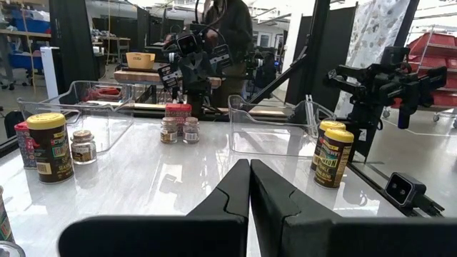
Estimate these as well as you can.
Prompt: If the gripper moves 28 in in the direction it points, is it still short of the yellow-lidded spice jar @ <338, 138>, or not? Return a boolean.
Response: False

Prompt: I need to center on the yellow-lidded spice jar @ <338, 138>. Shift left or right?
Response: Right.

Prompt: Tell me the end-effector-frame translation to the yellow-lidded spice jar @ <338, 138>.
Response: Right by 7.3 in, down by 3.9 in, forward by 11.5 in.

